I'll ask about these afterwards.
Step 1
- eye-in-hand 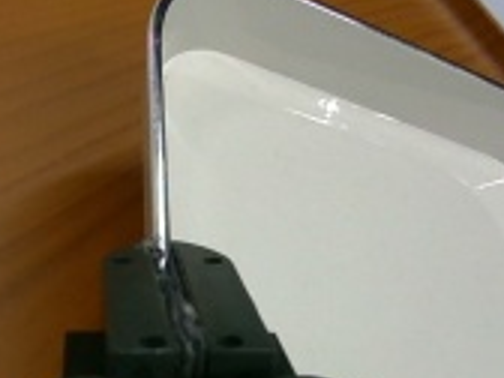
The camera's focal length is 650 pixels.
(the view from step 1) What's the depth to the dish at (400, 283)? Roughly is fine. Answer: ~17 centimeters.
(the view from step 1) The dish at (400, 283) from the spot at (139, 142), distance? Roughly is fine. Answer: ~8 centimeters.
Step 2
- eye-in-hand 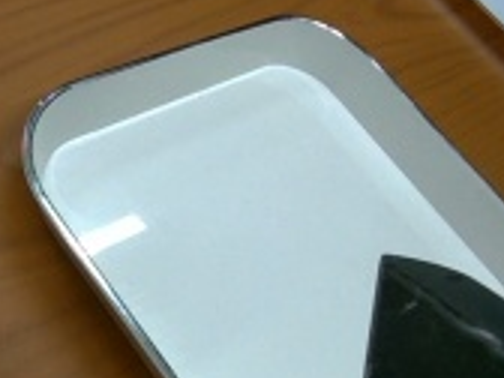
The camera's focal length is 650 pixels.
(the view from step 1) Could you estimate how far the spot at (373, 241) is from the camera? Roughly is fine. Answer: ~17 centimeters.
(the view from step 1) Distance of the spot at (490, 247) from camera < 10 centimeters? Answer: No.
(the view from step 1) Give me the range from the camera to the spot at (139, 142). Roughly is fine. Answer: ~18 centimeters.
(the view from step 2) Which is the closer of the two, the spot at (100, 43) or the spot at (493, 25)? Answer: The spot at (100, 43).
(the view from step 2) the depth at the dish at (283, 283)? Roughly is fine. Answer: ~21 centimeters.
